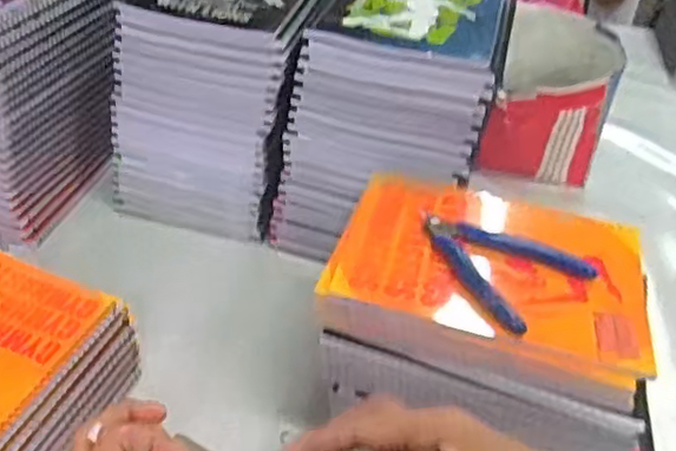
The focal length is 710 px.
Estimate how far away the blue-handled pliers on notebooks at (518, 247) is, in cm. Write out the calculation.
Endpoints: (426, 217), (597, 278)
Physical size: about 12.8 cm
Size in pixels = sqrt((597 - 426)^2 + (278 - 217)^2) = 182 px
Depth = focal length * physical size / size in pixels = 710 * 12.8 / 182 = 49.9 cm
